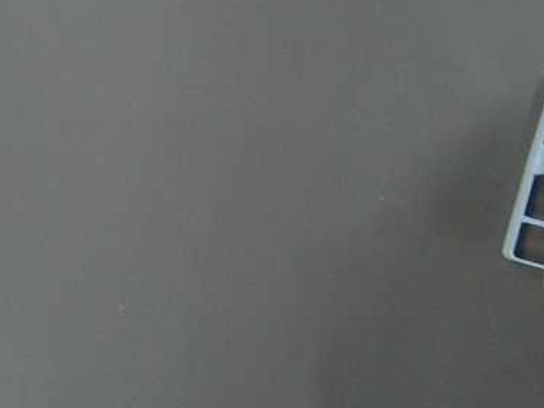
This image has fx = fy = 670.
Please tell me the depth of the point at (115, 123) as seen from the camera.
About 449 mm.

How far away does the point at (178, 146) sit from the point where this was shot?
About 450 mm.

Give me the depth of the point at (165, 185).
About 449 mm.

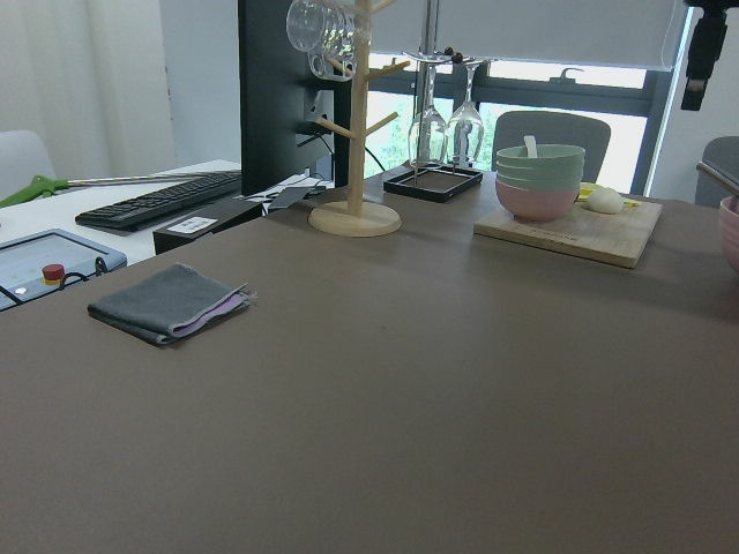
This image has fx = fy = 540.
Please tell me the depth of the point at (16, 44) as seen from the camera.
About 2172 mm.

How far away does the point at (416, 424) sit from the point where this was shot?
About 427 mm.

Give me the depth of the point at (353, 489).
About 363 mm.

